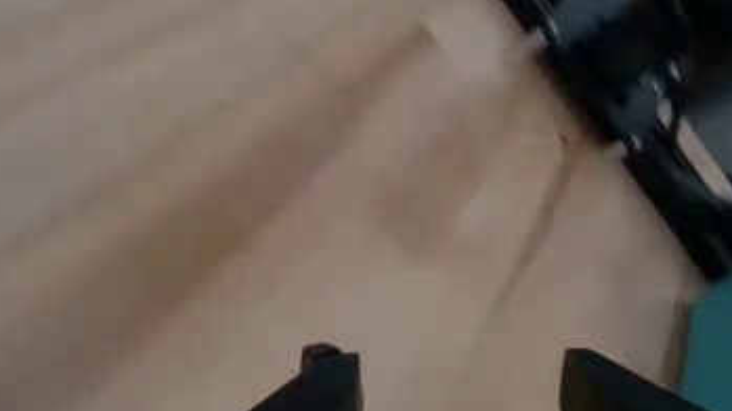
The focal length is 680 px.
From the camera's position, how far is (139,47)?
11.35 inches

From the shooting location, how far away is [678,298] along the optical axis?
1.680 ft

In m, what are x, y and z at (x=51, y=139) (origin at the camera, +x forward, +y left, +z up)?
(0.246, 0.109, 0.023)

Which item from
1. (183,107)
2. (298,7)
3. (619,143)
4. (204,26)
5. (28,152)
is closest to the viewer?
(28,152)

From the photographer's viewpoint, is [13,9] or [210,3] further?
[210,3]

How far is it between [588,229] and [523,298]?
0.112m

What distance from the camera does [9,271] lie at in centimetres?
21.7

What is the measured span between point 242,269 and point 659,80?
42.4cm

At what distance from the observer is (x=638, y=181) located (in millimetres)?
550

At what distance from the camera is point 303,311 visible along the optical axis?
0.282 meters

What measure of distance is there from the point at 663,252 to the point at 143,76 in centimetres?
42.0

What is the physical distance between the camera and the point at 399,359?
0.995 ft

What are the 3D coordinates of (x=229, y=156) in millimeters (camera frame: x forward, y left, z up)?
(294, 57, 20)

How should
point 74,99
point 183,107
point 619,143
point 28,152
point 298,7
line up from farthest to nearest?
point 619,143 → point 298,7 → point 183,107 → point 74,99 → point 28,152

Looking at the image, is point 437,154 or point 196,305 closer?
point 196,305

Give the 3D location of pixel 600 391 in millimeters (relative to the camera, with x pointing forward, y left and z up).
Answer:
(84, -30, -24)

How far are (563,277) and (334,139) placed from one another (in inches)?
6.98

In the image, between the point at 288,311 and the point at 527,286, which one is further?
the point at 527,286

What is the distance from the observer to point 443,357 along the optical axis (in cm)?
32.1

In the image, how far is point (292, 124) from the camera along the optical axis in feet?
1.065

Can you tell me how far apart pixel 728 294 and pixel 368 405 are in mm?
331

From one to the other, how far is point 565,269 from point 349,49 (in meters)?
0.190

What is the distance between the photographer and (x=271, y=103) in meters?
0.322
